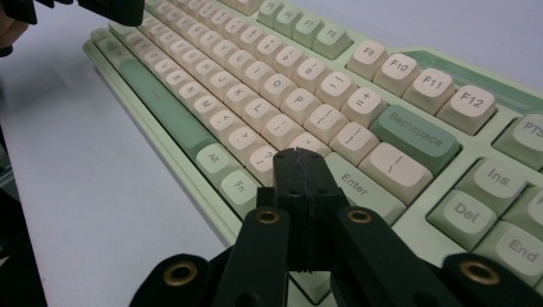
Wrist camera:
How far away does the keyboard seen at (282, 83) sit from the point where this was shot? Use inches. 6.4 inches
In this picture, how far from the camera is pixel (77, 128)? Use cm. 22.5 centimetres
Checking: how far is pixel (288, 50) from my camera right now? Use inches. 6.8 inches
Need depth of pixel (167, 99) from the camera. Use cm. 18.0 centimetres
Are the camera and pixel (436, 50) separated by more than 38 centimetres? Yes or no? no
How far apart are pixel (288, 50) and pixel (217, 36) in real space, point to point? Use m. 0.062 metres
